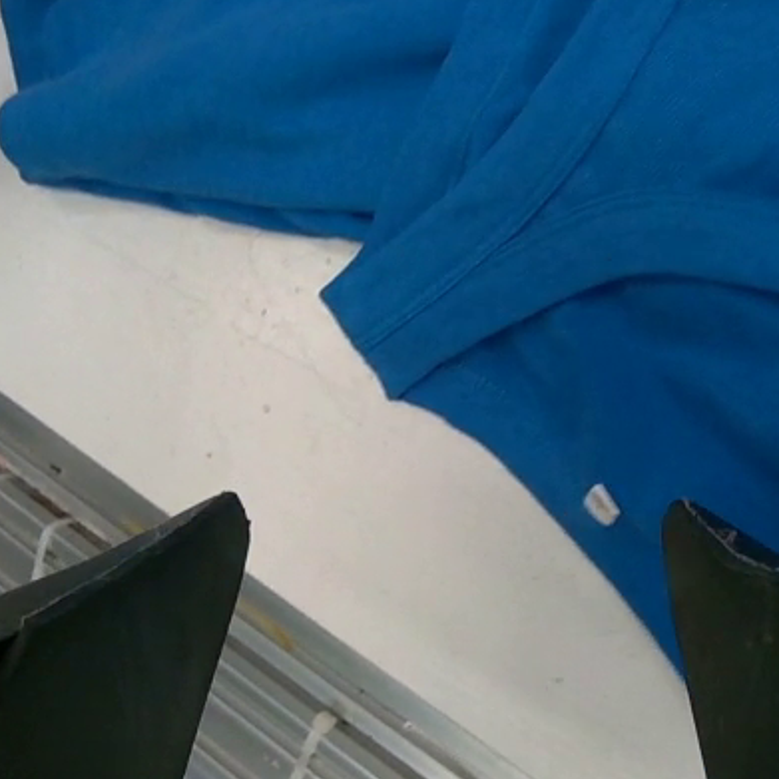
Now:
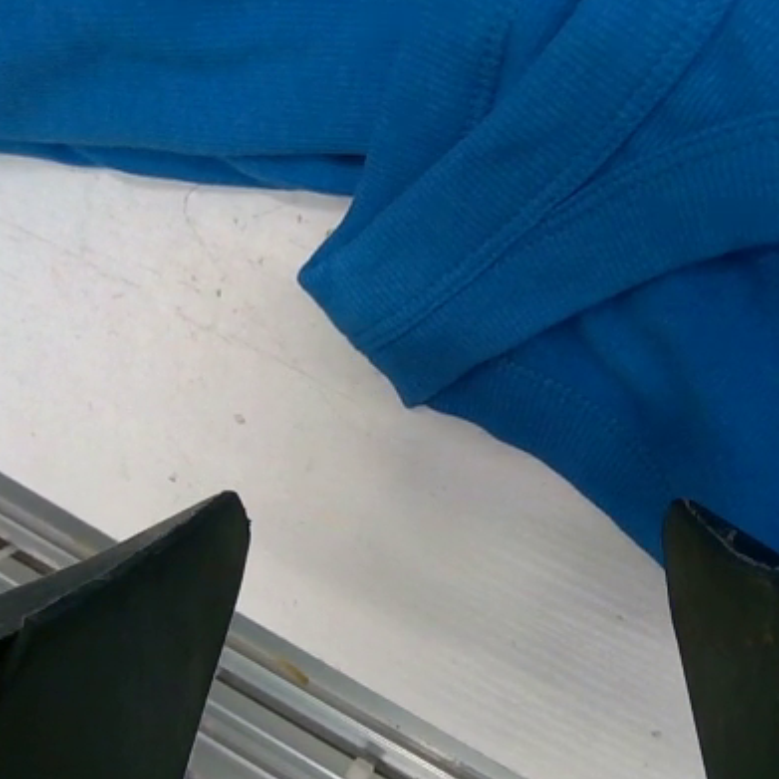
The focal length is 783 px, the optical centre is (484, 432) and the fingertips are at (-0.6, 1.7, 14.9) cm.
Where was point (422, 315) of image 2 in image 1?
[401, 323]
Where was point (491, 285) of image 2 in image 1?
[448, 305]
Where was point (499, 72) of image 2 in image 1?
[463, 162]
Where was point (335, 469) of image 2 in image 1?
[332, 449]
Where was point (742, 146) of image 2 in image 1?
[609, 212]
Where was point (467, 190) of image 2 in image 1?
[436, 237]
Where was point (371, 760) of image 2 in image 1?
[334, 716]
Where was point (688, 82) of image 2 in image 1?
[577, 172]
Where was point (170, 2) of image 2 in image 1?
[258, 104]
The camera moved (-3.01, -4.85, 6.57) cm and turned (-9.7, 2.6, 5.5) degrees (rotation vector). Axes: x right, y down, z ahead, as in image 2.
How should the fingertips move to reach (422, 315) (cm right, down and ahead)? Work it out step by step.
Same point in image 1: (401, 323)
Lens distortion: small
Without the rotation = (401, 323) rotated by (9.7, -2.6, -5.5) degrees = (344, 193)
Disparity in y = 193 - 315 = -122 px
Pixels from centre = 193 - 432 = -239 px
Depth = (focal length · move down - pixels from centre · move ahead) / disparity = (783 · (-4.85) - (-239) · 6.57) / (-122) = (-3797.55 - (-1570.23)) / (-122) = -2227.32 / (-122) = 18.3 cm
Right of the camera = (x - centre x) · depth / focal length = (422 - 484) · 18.3 / 783 = -1.4 cm
Down from the camera = (y - centre y) · depth / focal length = (315 - 432) · 18.3 / 783 = -2.7 cm
Offset = (right, down, depth) - fingertips = (-1.4, -2.7, 18.3) - (-0.6, 1.7, 14.9) = (-0.8, -4.4, 3.4) cm
Between the fingers? no
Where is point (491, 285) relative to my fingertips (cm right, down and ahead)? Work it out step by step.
Same point in image 1: (448, 305)
Lens distortion: small
Without the rotation = (448, 305) rotated by (9.7, -2.6, -5.5) degrees = (391, 169)
Disparity in y = 169 - 285 = -116 px
Pixels from centre = 169 - 432 = -263 px
Depth = (focal length · move down - pixels from centre · move ahead) / disparity = (783 · (-4.85) - (-263) · 6.57) / (-116) = (-3797.55 - (-1727.91)) / (-116) = -2069.64 / (-116) = 17.8 cm
Right of the camera = (x - centre x) · depth / focal length = (491 - 484) · 17.8 / 783 = 0.2 cm
Down from the camera = (y - centre y) · depth / focal length = (285 - 432) · 17.8 / 783 = -3.3 cm
Offset = (right, down, depth) - fingertips = (0.2, -3.3, 17.8) - (-0.6, 1.7, 14.9) = (0.8, -5.0, 2.9) cm
Between the fingers? no
